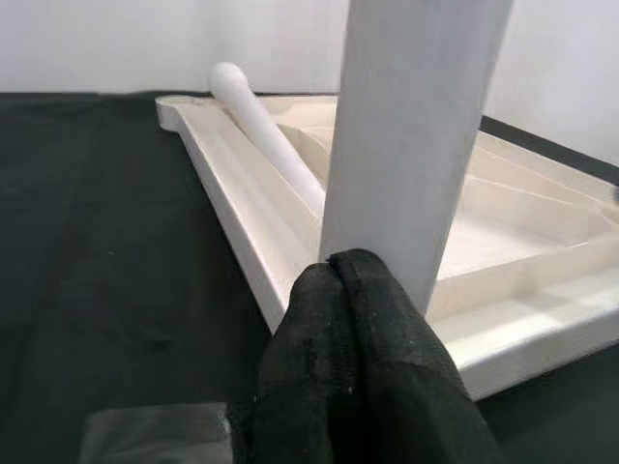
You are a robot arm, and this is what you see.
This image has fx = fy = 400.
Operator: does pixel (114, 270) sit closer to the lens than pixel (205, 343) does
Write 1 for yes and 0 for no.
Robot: 0
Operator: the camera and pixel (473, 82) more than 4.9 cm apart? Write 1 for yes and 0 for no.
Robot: 1
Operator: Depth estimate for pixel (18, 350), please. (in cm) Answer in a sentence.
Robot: Seen from the camera, pixel (18, 350) lies at a depth of 19.6 cm.
